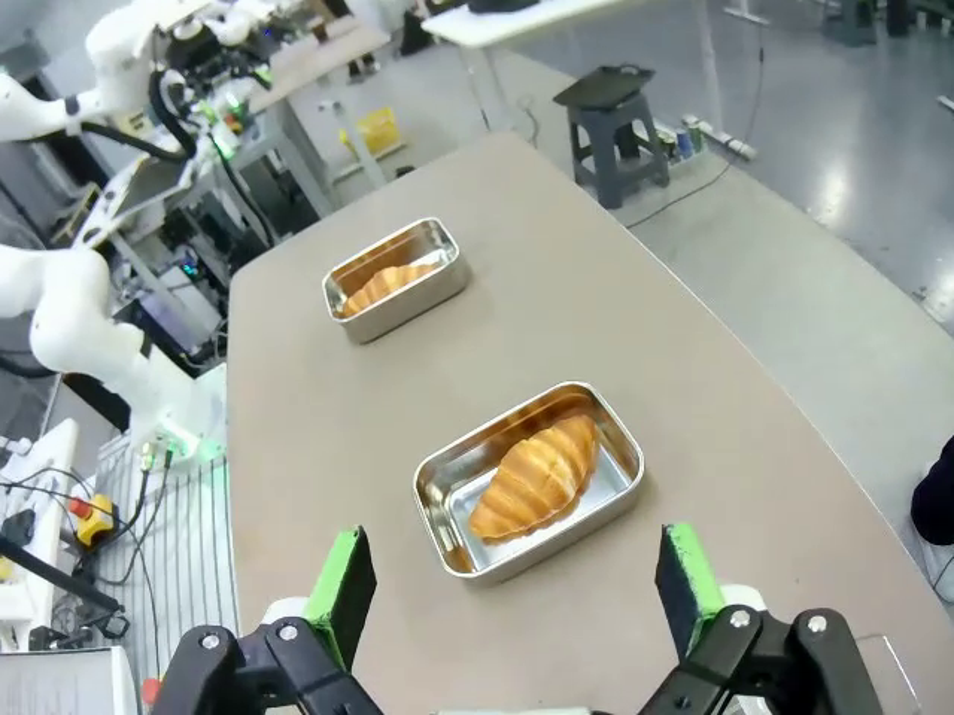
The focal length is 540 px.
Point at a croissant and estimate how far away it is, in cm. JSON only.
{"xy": [534, 477], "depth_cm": 45.3}
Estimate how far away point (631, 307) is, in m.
0.583
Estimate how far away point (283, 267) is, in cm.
90.2
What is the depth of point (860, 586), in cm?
32.6
